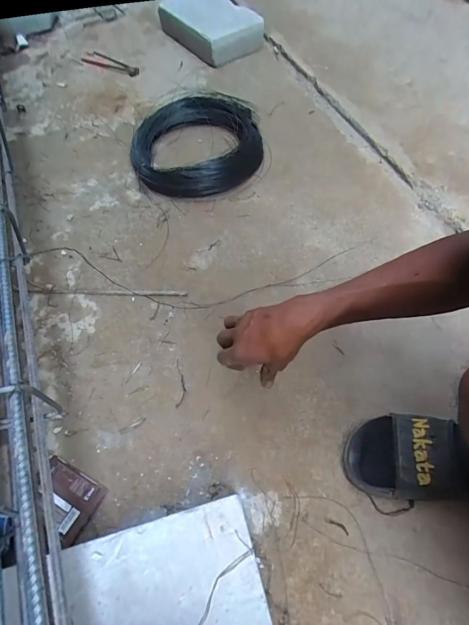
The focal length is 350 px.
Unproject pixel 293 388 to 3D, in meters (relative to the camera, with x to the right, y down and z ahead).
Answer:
(0.095, 0.122, 0.560)

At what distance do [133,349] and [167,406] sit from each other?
0.120m

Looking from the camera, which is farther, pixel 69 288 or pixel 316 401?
pixel 69 288

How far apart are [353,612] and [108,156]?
0.963 meters

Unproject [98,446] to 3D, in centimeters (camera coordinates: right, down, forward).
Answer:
(-20.5, 20.3, 52.7)

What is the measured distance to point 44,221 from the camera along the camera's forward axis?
75.3 centimetres

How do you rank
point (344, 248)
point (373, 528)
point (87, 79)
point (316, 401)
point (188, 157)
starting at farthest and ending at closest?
1. point (87, 79)
2. point (188, 157)
3. point (344, 248)
4. point (316, 401)
5. point (373, 528)

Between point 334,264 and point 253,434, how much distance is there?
348 millimetres

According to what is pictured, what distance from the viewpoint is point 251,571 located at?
1.268ft

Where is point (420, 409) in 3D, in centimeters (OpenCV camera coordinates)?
(28.2, 14.7, 52.9)

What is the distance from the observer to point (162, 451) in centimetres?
52.2

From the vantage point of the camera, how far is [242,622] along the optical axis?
1.200 ft

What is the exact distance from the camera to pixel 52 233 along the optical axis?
2.405 ft

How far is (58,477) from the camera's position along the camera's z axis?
0.493m

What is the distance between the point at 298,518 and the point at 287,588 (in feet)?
0.256

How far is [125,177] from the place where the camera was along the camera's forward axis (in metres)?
0.813

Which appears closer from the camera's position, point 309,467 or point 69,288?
point 309,467

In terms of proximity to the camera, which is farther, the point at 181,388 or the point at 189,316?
the point at 189,316

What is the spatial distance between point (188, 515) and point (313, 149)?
832mm

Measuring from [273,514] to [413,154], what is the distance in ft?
2.569

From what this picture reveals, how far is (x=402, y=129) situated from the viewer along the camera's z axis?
0.828 metres

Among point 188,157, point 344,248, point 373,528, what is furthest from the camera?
point 188,157

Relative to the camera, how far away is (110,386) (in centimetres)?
57.2
